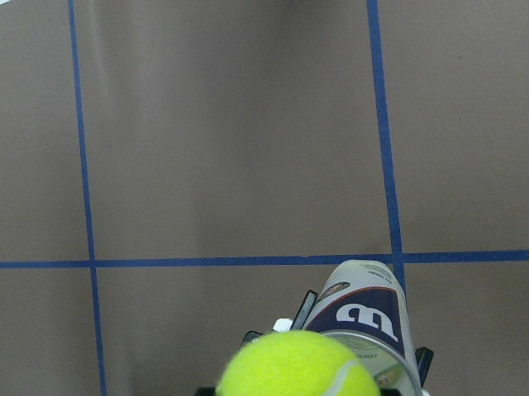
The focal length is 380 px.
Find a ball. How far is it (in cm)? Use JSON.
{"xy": [296, 362], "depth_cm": 12.0}
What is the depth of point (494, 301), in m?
0.35
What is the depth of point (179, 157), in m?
0.47
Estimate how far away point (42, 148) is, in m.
0.56
